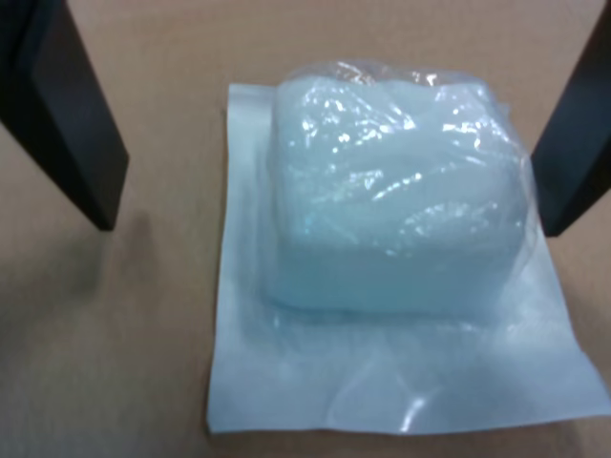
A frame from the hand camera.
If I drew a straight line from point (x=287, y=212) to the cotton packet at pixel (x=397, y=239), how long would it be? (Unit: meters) 0.020 m
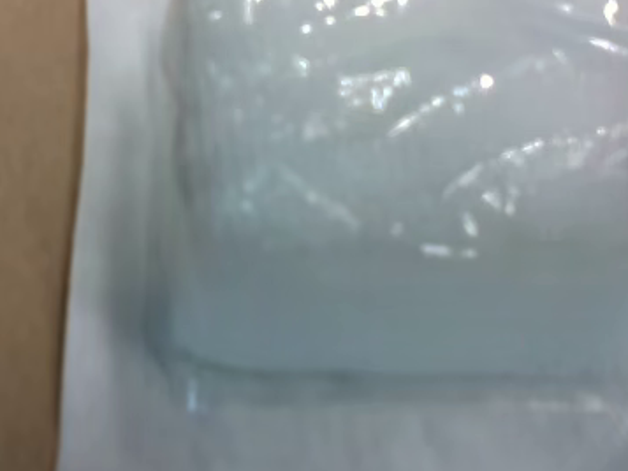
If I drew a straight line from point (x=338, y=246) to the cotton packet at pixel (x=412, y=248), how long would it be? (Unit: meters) 0.006 m
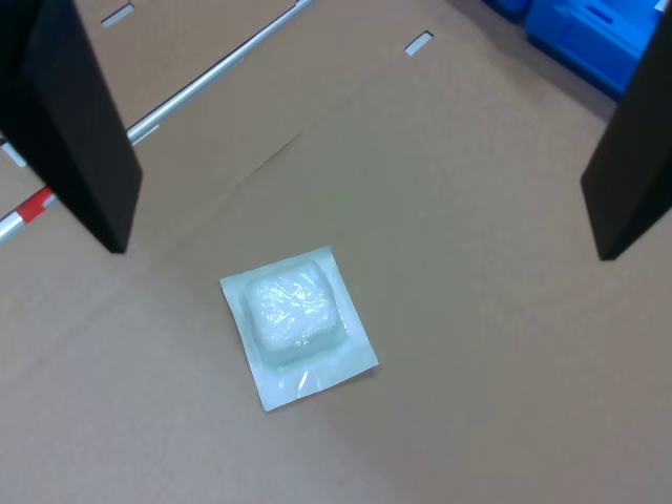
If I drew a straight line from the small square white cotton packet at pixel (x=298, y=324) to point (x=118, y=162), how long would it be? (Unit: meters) 0.272 m
